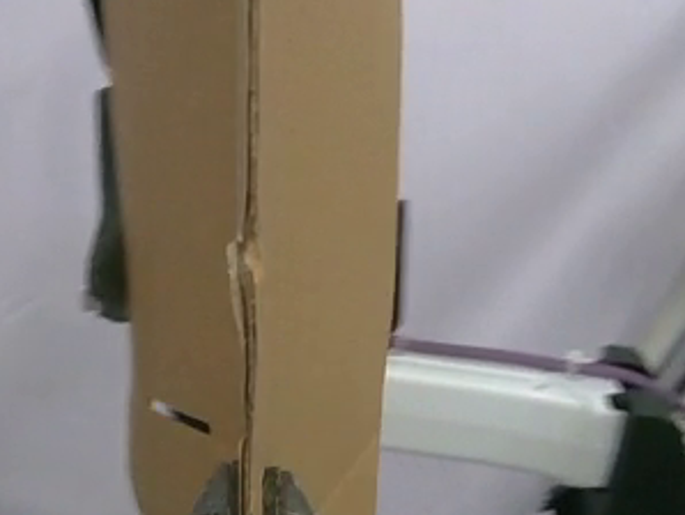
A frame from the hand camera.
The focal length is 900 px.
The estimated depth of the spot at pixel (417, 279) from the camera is eighty-three centimetres.
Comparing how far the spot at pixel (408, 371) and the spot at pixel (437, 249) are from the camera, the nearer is the spot at pixel (408, 371).
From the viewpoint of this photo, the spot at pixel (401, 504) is eighty-eight centimetres away.
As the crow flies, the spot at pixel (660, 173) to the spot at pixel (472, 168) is seventeen centimetres.
